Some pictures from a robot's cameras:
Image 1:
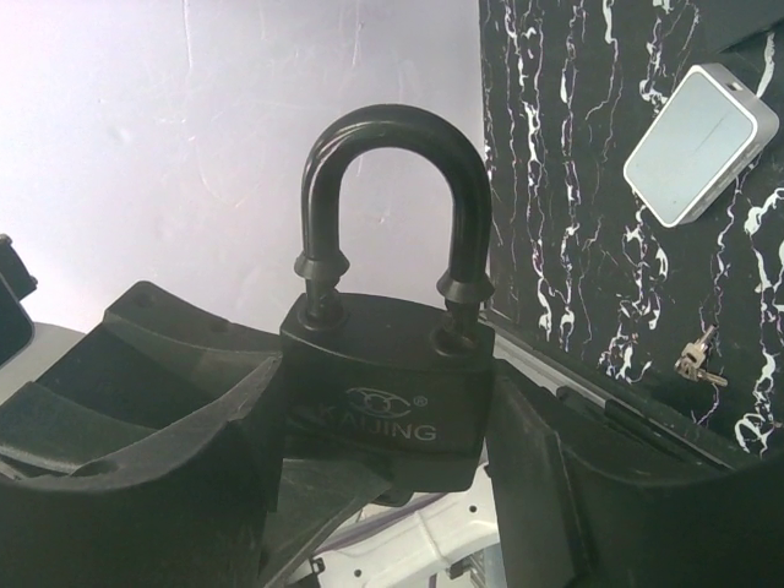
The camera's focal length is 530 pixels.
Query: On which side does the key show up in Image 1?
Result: right
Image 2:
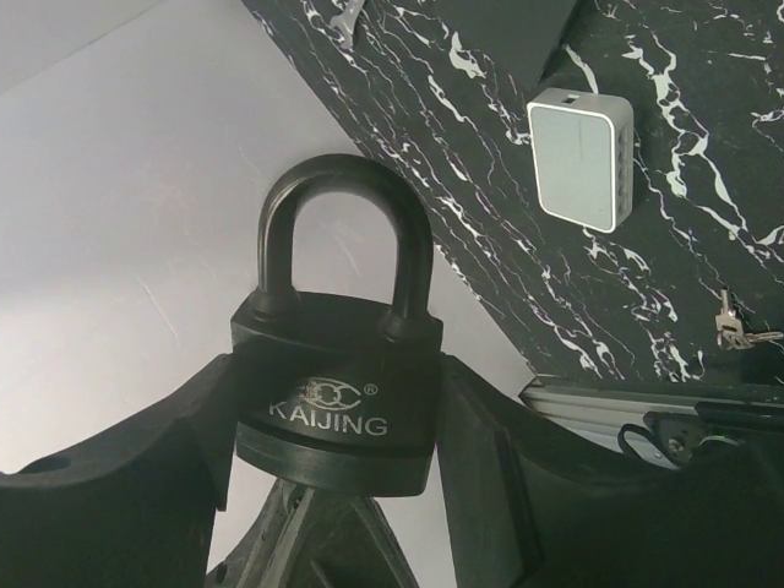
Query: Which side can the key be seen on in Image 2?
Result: right
